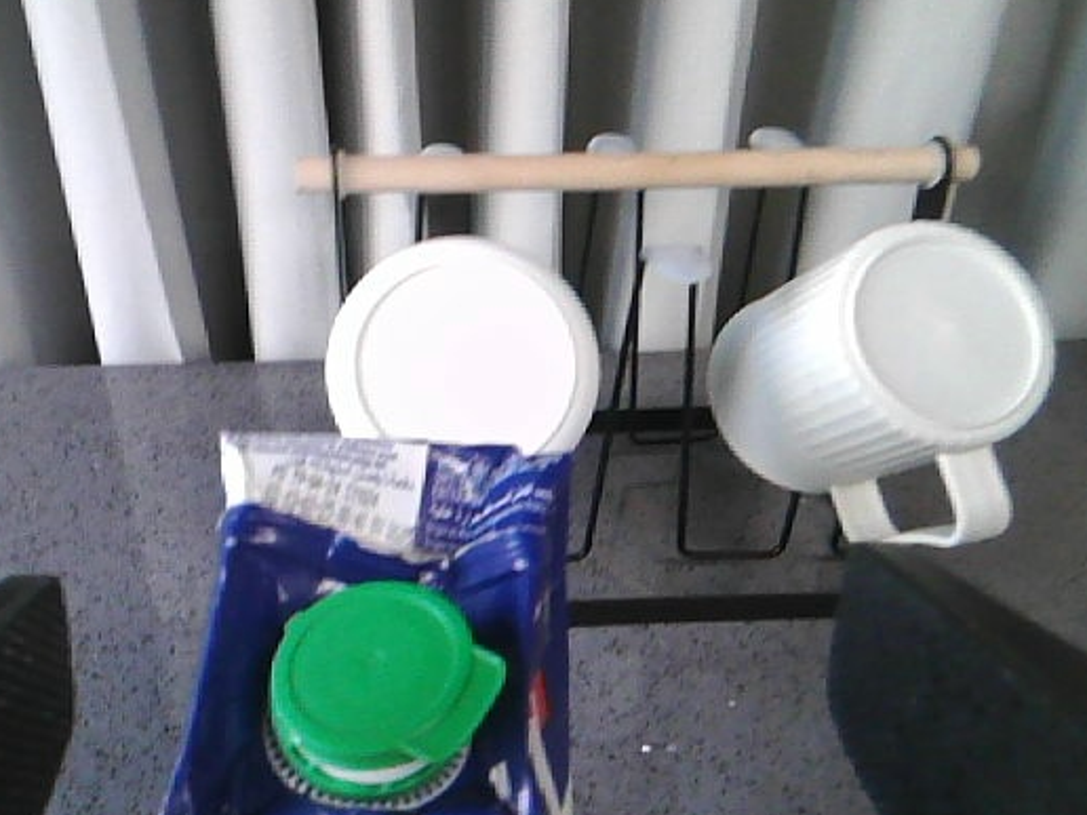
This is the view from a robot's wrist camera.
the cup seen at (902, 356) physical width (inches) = 4.4
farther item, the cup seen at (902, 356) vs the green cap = cup
